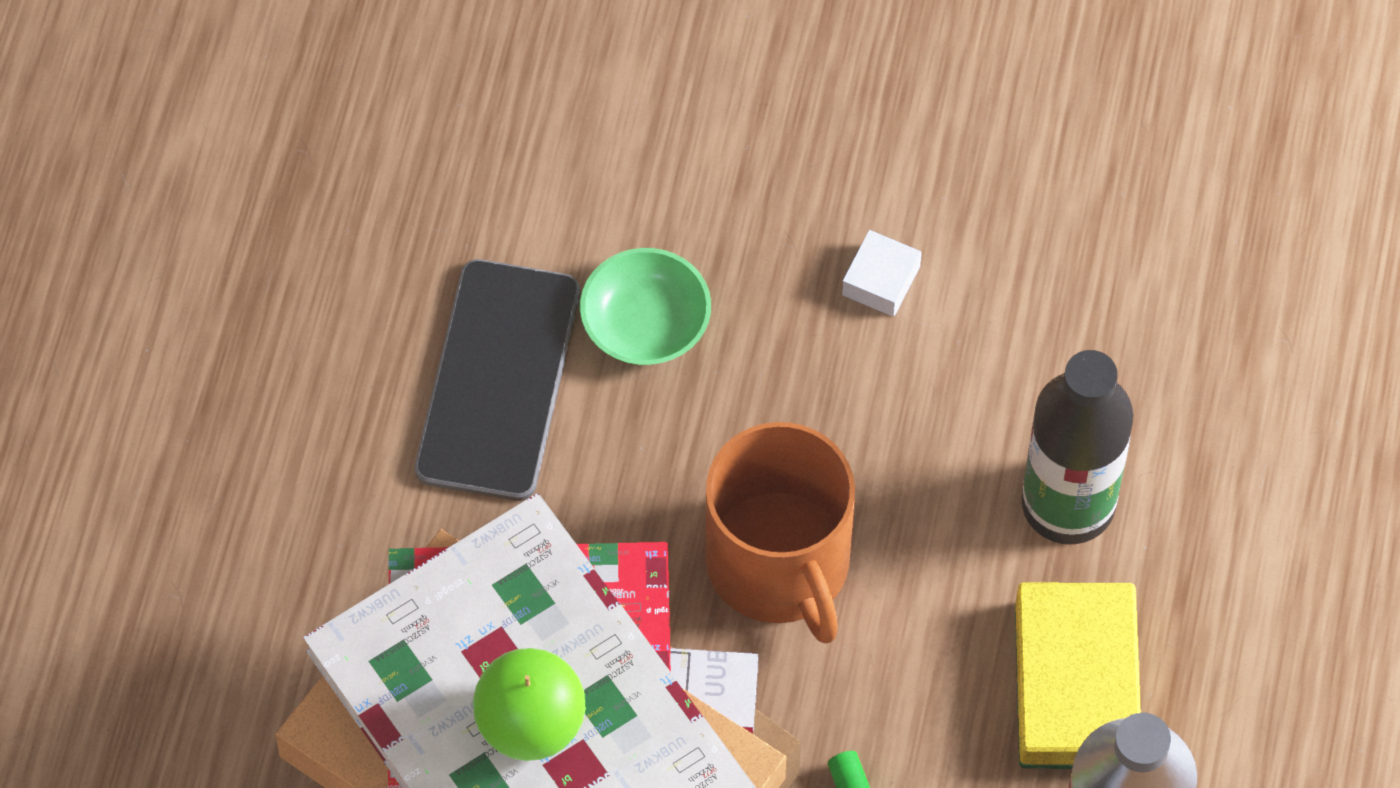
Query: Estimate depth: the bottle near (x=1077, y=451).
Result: Roughly 273 centimetres
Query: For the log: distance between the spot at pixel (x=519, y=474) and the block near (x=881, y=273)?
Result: Roughly 25 centimetres
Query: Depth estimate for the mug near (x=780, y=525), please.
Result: Roughly 284 centimetres
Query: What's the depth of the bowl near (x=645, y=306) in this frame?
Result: Roughly 291 centimetres
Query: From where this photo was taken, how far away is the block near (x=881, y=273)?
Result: Roughly 290 centimetres
